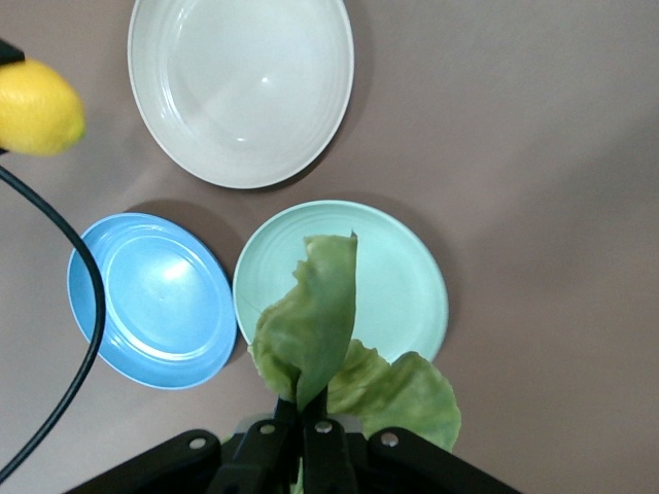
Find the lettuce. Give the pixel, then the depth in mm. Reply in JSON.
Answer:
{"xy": [330, 346], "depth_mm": 138}

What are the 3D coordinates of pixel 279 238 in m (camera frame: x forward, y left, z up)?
(0.366, 0.048, 0.010)

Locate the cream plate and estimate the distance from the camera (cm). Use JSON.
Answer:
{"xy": [240, 86], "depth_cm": 34.3}

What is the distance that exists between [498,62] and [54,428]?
2.228 ft

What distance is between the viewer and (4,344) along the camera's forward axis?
512 mm

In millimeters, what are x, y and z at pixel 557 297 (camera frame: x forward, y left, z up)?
(338, -192, -42)

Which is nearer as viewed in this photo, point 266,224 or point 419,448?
point 419,448

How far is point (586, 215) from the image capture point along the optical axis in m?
0.315

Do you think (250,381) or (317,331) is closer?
(317,331)

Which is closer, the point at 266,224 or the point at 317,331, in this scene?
the point at 317,331

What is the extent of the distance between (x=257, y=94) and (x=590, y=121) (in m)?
0.265

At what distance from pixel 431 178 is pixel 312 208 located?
10.4cm

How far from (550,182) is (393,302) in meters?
0.163

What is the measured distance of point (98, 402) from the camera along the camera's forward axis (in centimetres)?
50.3

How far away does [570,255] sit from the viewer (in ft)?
1.069

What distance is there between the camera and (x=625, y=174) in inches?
11.88

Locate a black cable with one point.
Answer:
(90, 354)

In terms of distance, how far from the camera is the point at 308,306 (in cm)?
13.8

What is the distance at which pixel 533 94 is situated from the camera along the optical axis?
30.1 centimetres

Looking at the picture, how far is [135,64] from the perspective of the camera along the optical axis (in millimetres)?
341
